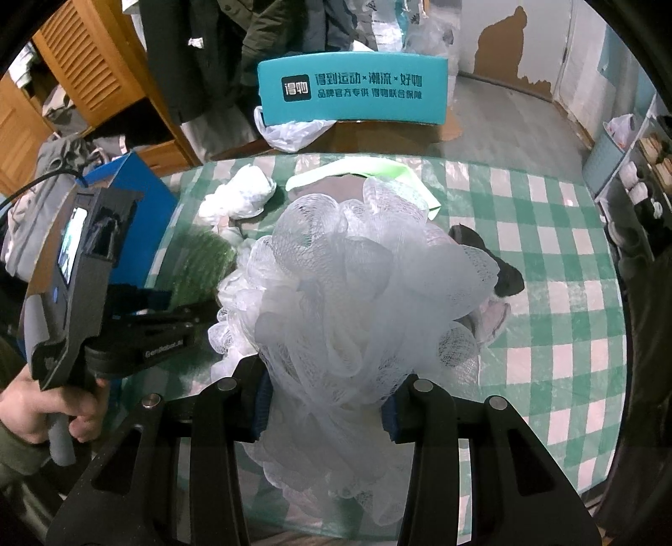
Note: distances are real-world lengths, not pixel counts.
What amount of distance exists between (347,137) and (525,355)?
47.3cm

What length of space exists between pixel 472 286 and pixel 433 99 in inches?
16.64

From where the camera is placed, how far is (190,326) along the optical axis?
160 mm

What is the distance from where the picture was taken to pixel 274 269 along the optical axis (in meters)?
0.12

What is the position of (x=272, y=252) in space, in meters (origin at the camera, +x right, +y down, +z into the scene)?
(-0.026, -0.009, 0.126)

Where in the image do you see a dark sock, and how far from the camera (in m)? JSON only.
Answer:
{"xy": [510, 279], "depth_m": 0.198}

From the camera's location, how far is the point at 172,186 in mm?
341

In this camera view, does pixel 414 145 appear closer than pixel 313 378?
No

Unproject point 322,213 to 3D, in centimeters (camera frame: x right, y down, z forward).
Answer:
(-0.1, -2.7, 12.0)

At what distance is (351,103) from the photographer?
0.39 metres

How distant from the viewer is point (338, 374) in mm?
93

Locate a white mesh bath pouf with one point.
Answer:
(357, 294)

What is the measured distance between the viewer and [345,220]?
0.12 m

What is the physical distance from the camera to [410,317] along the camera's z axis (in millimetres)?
102

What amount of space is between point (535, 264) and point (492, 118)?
3.455 ft

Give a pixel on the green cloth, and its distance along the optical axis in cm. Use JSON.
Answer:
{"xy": [198, 269], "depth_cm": 20.4}

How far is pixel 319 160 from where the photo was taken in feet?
0.95

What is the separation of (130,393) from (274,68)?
1.776 feet

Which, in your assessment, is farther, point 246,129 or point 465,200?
point 246,129

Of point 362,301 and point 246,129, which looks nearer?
point 362,301
